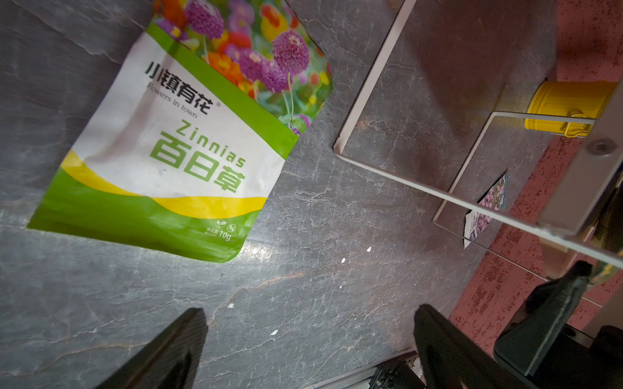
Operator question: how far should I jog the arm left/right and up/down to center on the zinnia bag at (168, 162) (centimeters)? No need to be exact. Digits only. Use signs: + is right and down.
-9, -4

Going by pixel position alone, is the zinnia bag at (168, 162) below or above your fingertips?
above

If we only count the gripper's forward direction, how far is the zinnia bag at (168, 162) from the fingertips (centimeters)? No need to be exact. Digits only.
7

